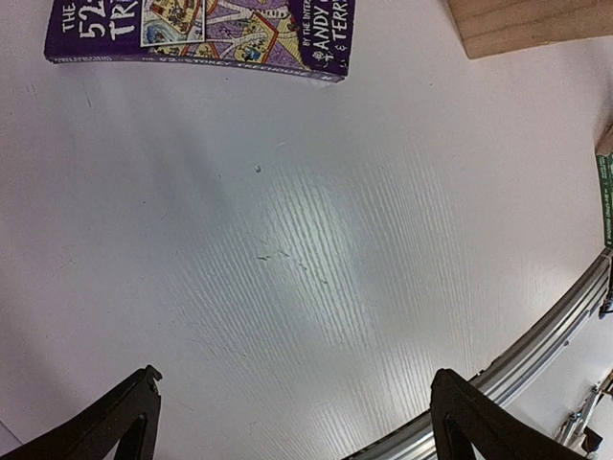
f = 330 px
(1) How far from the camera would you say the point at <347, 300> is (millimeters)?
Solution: 257 millimeters.
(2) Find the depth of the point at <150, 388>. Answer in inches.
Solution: About 3 inches.
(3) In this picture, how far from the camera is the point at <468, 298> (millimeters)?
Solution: 303 millimeters.
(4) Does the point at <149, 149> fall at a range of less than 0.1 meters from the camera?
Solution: Nope
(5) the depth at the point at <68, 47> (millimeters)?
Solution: Close to 143 millimeters.
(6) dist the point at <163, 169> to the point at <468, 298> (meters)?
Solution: They're about 0.31 meters apart.
